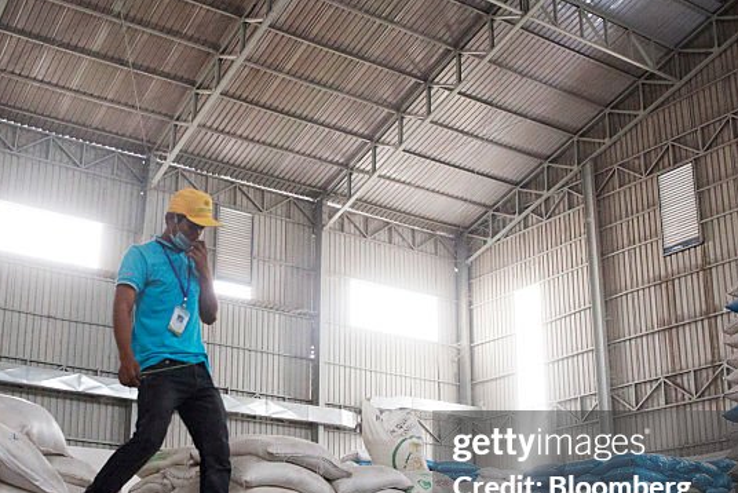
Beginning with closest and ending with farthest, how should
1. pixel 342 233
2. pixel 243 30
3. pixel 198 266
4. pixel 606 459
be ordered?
pixel 198 266 → pixel 606 459 → pixel 243 30 → pixel 342 233

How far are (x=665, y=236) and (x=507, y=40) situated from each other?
492 cm

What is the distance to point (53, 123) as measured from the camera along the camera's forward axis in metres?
17.0

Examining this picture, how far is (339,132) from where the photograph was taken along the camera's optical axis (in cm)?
1864

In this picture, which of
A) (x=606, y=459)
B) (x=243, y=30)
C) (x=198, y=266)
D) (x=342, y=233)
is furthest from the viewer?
(x=342, y=233)

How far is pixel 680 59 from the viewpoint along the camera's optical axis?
18.6m

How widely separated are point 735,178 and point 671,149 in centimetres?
173

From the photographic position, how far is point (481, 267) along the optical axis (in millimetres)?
21878

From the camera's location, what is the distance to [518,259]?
20961 millimetres

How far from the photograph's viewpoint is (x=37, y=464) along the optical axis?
388cm

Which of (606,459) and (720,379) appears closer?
(606,459)

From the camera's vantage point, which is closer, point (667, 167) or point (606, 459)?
point (606, 459)

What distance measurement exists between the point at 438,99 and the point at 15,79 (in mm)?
7775

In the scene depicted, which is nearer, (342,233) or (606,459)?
(606,459)

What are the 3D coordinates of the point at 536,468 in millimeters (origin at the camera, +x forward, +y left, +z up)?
(8966, -1619, -2170)

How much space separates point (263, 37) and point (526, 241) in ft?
26.4

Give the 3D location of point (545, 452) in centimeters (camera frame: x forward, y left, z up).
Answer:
(1164, -222, -260)

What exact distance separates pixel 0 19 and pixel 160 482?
1199 centimetres

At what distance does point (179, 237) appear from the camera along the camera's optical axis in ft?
15.0

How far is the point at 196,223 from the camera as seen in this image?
4583 mm

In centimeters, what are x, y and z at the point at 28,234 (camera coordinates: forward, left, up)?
(1633, 621, 22)

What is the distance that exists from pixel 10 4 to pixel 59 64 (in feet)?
4.77

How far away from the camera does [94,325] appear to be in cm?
1652
